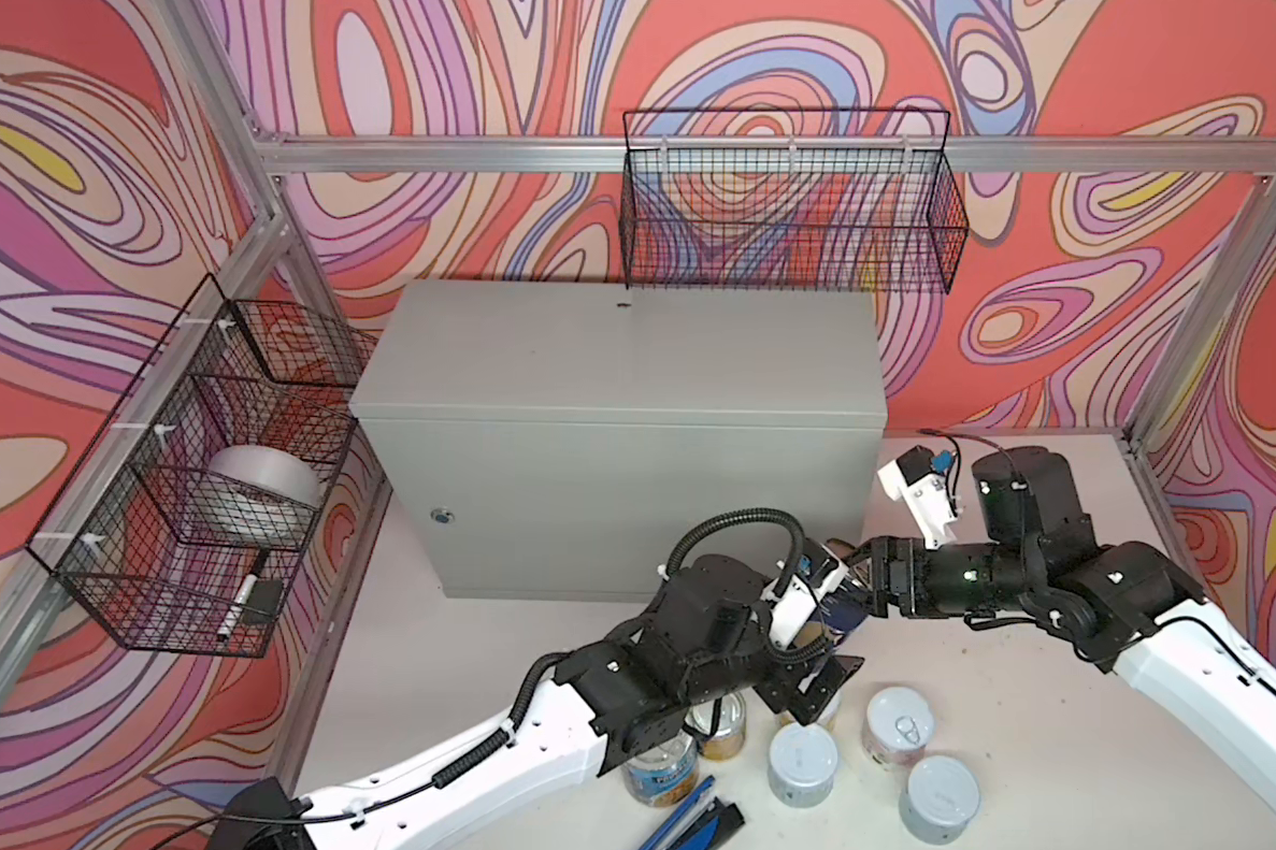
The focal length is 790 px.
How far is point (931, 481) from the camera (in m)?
0.677
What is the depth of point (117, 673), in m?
0.723
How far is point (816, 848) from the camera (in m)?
0.845
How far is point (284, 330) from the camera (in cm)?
96.4
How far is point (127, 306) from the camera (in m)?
0.736
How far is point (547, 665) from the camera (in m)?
0.560
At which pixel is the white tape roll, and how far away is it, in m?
(247, 490), 0.698 m
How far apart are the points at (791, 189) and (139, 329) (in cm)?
72.6
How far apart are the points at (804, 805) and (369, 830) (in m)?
0.530
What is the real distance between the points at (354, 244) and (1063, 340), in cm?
100.0
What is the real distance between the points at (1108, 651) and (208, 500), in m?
0.763
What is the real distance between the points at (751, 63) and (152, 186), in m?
0.629
